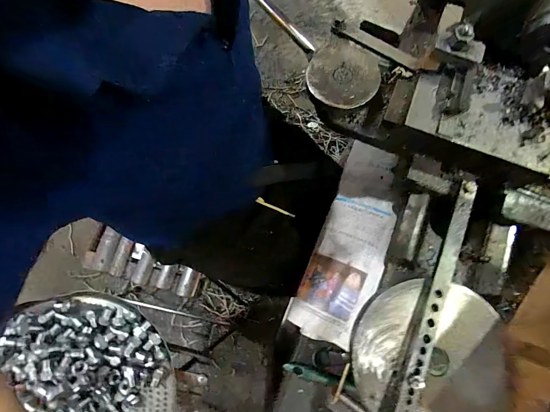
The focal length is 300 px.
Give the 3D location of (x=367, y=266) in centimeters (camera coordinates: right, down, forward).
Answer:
(14.8, 9.7, 48.5)

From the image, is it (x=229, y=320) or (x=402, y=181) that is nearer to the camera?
(x=402, y=181)

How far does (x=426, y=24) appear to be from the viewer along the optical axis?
65.6 centimetres

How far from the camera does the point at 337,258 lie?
50.4 centimetres

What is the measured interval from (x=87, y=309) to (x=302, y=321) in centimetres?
38.5

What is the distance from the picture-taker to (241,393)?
1.096 metres

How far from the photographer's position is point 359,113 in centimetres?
42.4

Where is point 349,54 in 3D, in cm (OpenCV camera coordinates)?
(10.3, -21.1, 42.2)

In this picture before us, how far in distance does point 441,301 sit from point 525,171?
0.185 m

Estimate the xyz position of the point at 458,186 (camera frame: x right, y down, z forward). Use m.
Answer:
(0.241, -0.025, 0.398)

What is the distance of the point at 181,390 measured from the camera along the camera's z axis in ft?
1.769

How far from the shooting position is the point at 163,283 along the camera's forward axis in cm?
63.2

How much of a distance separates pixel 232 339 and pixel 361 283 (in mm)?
823

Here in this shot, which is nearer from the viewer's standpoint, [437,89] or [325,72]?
[437,89]

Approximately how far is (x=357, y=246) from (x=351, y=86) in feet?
0.813

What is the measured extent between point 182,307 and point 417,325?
40.24 inches

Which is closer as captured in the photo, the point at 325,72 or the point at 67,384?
the point at 325,72

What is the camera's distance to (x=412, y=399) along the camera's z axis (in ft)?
1.098

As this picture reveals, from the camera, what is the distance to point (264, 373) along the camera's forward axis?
1.121m

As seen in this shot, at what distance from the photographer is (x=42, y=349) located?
1.602 feet

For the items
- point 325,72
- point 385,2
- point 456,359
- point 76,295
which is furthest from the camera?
point 385,2

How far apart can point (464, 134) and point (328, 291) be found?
29.0 cm

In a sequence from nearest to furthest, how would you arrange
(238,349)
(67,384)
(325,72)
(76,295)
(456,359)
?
(456,359)
(325,72)
(67,384)
(76,295)
(238,349)
